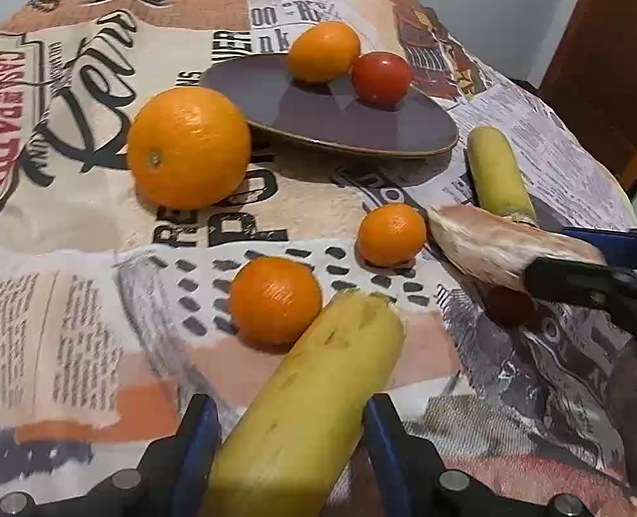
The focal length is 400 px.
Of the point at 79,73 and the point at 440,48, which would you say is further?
the point at 440,48

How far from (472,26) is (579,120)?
75.3 centimetres

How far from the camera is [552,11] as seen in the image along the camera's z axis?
1.547m

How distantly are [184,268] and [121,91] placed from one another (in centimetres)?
20.1

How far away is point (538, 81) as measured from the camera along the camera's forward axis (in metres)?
1.871

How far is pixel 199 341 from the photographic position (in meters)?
0.154

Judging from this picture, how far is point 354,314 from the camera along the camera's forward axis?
140 millimetres

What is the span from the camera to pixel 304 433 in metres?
0.105

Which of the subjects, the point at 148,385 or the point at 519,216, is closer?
the point at 148,385

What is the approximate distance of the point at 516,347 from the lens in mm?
176

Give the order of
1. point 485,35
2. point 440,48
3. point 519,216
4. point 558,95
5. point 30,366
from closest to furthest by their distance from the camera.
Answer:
point 30,366 < point 519,216 < point 440,48 < point 485,35 < point 558,95

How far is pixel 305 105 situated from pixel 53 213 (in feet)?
0.643

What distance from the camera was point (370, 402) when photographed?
0.108 meters

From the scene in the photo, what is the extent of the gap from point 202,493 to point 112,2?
509mm

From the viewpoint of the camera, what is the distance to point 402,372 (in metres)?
0.157

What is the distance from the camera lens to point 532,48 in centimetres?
175.3

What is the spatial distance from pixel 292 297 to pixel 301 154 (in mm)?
131

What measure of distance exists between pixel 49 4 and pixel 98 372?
1.614 feet

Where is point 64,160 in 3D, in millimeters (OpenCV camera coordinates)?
(-159, -67, 210)

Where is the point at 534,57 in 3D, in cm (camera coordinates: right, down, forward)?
(124.0, -118.3, 182.0)

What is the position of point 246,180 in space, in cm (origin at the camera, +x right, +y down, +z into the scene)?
(-4.1, -4.6, 22.6)

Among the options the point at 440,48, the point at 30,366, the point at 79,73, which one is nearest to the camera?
the point at 30,366
